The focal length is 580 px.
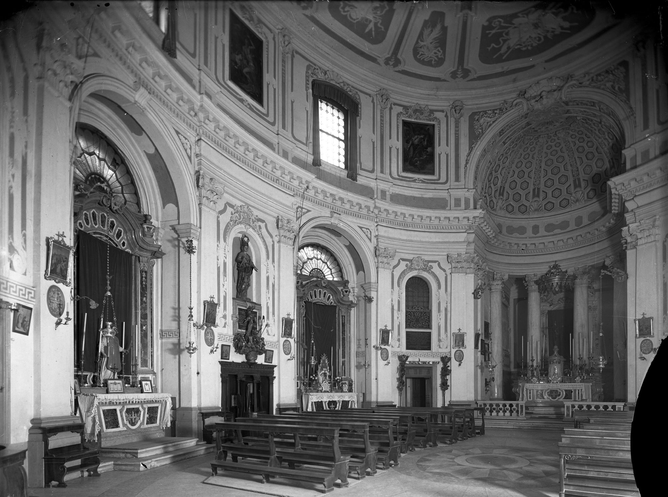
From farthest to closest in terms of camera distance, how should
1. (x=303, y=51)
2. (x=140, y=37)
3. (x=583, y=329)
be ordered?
(x=583, y=329) → (x=303, y=51) → (x=140, y=37)

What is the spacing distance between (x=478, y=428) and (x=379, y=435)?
710 cm

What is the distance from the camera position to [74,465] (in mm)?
8953

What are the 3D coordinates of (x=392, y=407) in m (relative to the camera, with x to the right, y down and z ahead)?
(1.75, 4.76, 17.44)

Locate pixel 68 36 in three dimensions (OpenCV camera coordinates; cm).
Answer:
(-417, -334, 919)

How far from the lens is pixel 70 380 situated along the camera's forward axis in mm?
9055

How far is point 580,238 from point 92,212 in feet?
62.0

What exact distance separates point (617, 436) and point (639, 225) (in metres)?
12.2

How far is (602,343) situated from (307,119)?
1437 centimetres

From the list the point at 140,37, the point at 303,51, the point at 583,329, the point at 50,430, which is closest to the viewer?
the point at 50,430

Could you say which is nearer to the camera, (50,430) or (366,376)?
(50,430)

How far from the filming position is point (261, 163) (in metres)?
16.6

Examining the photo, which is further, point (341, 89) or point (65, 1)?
point (341, 89)

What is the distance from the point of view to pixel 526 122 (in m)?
23.2

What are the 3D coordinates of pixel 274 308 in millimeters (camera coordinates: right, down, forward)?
(-1721, 1731, 16969)

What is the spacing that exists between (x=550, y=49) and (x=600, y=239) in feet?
24.3

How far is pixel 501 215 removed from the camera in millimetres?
25922

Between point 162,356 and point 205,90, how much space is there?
6489 mm

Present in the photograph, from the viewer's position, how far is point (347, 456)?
31.4ft

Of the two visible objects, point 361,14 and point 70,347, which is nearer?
point 70,347

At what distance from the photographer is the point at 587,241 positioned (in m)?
23.3

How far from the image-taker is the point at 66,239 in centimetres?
905

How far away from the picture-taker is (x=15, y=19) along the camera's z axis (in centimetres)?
644
